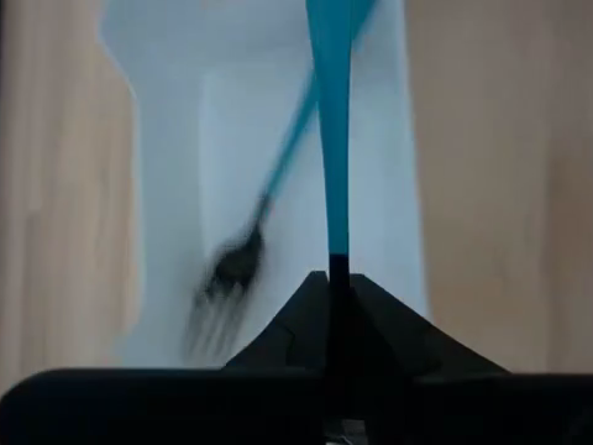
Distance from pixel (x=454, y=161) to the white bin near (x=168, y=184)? About 15.9 centimeters apart.
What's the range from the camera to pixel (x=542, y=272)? Close to 19.2 centimeters.
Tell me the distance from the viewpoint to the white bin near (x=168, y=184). I'd estimate 23.3 centimeters.
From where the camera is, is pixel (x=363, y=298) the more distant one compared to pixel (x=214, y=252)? No
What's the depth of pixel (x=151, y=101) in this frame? Looks like 26.5 centimeters.
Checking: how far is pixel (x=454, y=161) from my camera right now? 20.8 centimeters, roughly.
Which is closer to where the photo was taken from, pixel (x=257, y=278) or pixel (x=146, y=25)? Closer: pixel (x=257, y=278)
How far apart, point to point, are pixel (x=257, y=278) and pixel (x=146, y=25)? Approximately 18.7 centimeters.
